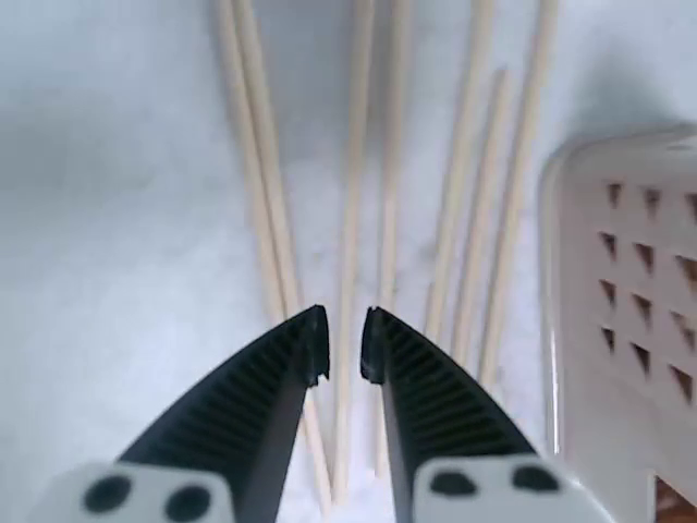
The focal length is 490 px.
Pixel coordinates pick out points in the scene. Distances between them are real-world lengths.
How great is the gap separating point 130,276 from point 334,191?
0.273 feet

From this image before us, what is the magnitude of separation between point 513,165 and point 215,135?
11.6cm

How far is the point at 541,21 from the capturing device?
0.185 meters

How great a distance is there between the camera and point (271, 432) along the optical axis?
96 millimetres

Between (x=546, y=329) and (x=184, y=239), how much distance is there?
160 millimetres

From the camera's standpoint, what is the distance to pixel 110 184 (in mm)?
175

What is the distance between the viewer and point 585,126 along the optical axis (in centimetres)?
20.0

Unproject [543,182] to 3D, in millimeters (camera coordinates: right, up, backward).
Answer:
(76, 33, -203)

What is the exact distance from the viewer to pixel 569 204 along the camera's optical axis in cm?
20.3

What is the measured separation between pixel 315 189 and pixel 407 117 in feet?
0.146

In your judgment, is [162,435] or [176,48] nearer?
[162,435]

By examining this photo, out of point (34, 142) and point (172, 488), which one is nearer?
point (172, 488)

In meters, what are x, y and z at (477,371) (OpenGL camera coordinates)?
(0.053, -0.049, -0.221)

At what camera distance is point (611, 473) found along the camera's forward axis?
0.205 meters

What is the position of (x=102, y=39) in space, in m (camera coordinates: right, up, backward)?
(-0.085, 0.074, -0.164)

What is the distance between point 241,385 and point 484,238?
0.432 feet

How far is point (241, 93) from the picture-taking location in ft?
0.570

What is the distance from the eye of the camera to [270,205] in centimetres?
18.6

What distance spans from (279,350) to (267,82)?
0.102 metres

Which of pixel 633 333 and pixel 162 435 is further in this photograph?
pixel 633 333

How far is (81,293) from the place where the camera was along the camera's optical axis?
7.20 inches
